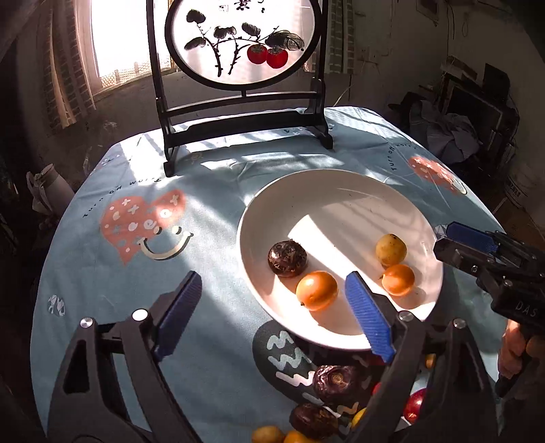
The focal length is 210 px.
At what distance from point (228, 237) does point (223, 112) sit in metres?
0.820

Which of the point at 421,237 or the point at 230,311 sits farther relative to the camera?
the point at 421,237

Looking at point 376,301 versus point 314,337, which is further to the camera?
point 314,337

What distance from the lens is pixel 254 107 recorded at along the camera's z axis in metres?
0.902

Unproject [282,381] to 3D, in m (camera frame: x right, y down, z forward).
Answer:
(0.009, 0.151, 0.147)

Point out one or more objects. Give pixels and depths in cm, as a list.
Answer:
- round desk (211, 340): 17.3 cm
- white plate (340, 190): 31.0 cm
- standing painted screen (243, 40): 29.3 cm
- dark wrinkled passion fruit (286, 257): 21.1 cm
- yellow fruit (390, 250): 20.5 cm

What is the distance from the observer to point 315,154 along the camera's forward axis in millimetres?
410

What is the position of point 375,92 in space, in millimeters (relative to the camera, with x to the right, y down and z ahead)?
(627, -750, 1001)

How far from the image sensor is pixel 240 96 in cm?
38.0

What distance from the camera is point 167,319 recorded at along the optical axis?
7.2 cm

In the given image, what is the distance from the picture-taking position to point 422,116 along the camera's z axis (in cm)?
83.3

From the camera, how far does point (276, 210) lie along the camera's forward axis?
0.275 meters

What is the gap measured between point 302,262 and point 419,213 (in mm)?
193

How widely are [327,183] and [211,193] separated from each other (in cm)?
18.0

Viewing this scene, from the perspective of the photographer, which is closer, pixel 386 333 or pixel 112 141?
pixel 386 333

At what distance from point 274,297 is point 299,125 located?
1.306ft

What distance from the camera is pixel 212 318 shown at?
19.0 centimetres

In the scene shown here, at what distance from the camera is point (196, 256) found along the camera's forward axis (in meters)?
0.243
